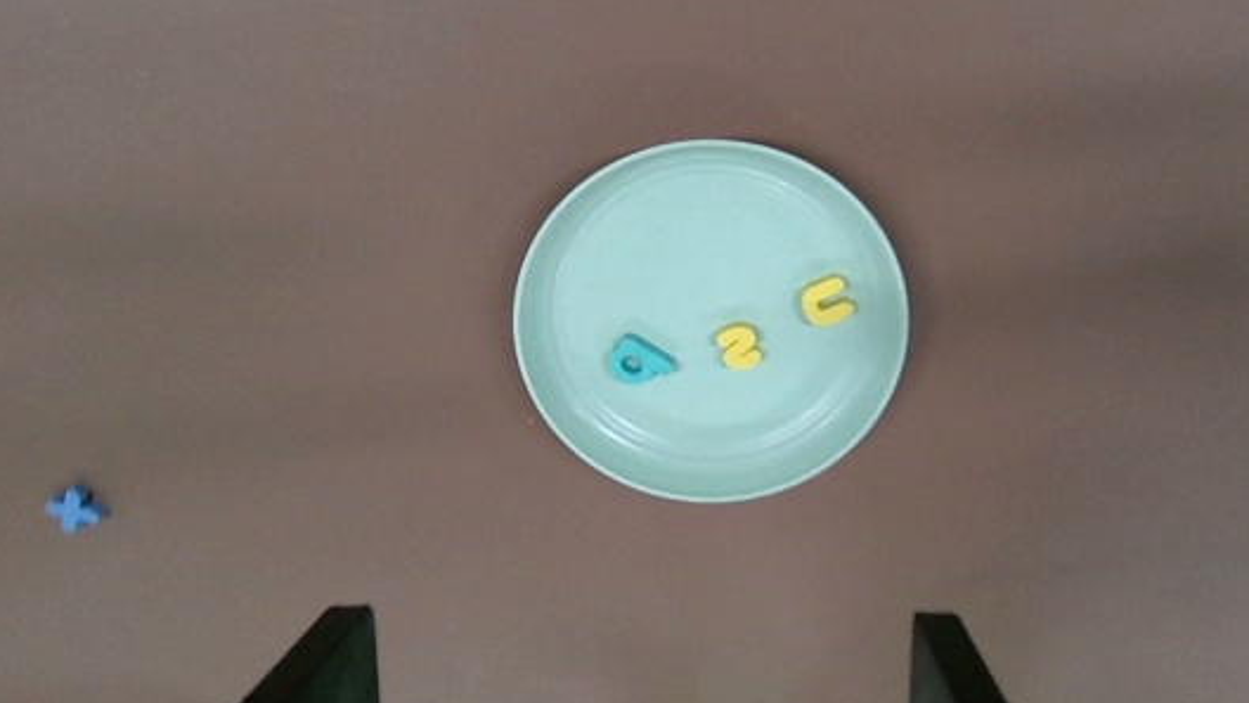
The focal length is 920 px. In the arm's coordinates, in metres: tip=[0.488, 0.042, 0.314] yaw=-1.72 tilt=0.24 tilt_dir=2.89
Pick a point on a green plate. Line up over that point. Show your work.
Green plate: pixel (661, 237)
Going straight down, the gripper lands at: (699, 203)
Gap right in the image: about -0.021 m
Gap up in the image: about -0.018 m
Image right, in the arm's axes = (cos(yaw), sin(yaw)) = (cos(-1.72), sin(-1.72)) = (-0.149, -0.989)
Image up, in the arm's axes = (-sin(yaw), cos(yaw)) = (0.989, -0.149)
Move = gap right * image right + gap up * image up = -0.021 * (-0.149, -0.989) + (-0.018) * (0.989, -0.149) = (-0.015, 0.023) m
New position = tip + move = (0.488, 0.042) + (-0.015, 0.023) = (0.473, 0.065) m
Length of the move = sqrt((-0.015)^2 + 0.023^2) = 0.027 m
Already lined up (within 0.02 m)? 0.027 >= 0.02, so no
